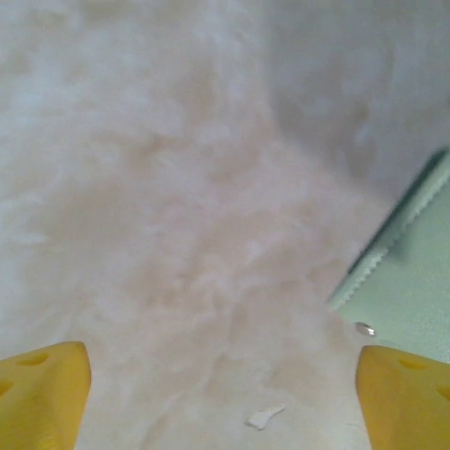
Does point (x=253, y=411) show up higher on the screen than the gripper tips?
no
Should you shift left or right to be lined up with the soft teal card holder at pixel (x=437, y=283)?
right
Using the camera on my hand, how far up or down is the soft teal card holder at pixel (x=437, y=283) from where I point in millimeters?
up 8 millimeters
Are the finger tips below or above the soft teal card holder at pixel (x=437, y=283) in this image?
below
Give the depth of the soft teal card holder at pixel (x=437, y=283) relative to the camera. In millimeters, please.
111 millimeters
